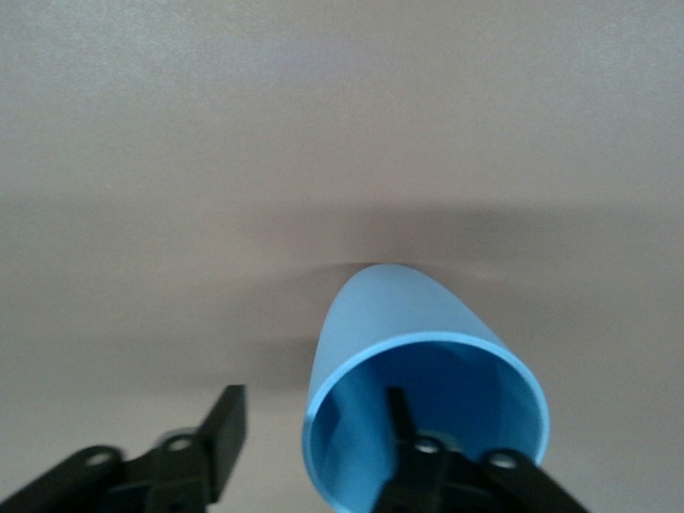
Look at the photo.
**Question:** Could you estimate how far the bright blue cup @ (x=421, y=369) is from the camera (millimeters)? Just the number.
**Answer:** 208

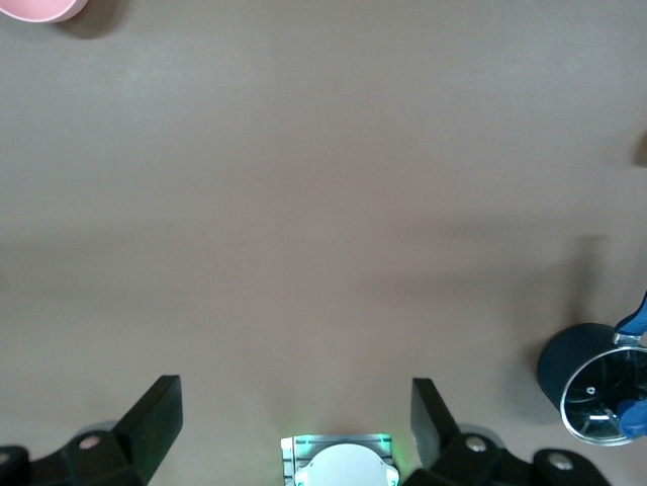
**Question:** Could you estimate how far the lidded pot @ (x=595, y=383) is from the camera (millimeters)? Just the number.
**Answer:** 593

